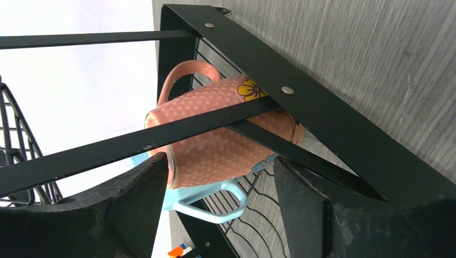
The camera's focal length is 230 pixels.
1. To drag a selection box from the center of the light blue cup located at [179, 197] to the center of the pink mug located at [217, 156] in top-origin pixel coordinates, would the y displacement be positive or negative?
negative
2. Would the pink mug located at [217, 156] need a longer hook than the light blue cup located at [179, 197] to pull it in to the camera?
no
